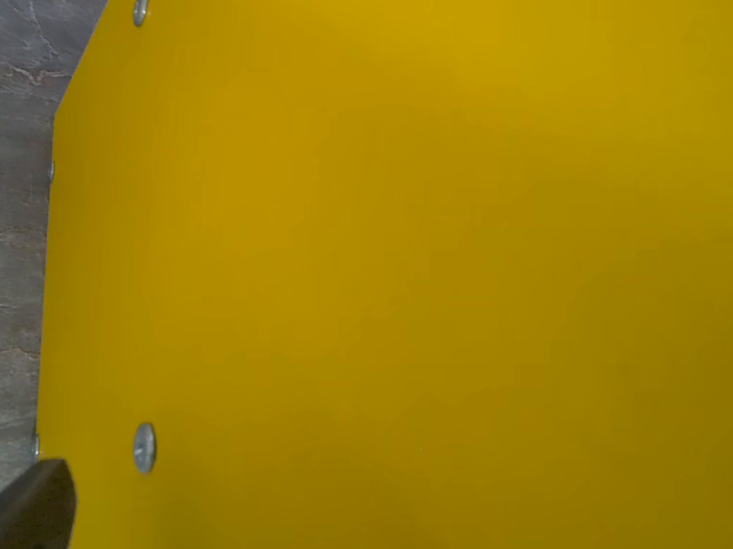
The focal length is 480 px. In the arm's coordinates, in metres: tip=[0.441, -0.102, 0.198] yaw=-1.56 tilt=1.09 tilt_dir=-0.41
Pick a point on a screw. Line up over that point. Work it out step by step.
Screw: pixel (143, 448)
Spot straight below the gripper: (54, 489)
Gap right in the picture ~ -0.016 m, after correcting for the viewing angle (in raw pixels, the point is right of the landing spot)
Gap up in the picture ~ 0.009 m
Picture right, in the arm's axes = (cos(yaw), sin(yaw)) = (cos(-1.56), sin(-1.56)) = (0.011, -1.000)
Picture up, in the arm's axes = (-sin(yaw), cos(yaw)) = (1.000, 0.011)
Move = gap right * picture right + gap up * picture up = -0.016 * (0.011, -1.000) + 0.009 * (1.000, 0.011) = (0.009, 0.016) m
Target = tip + move = (0.441, -0.102) + (0.009, 0.016) = (0.450, -0.086) m
Length of the move = sqrt(0.009**2 + 0.016**2) = 0.018 m
Lined up before the move (within 0.02 m)? 0.018 < 0.02, so yes
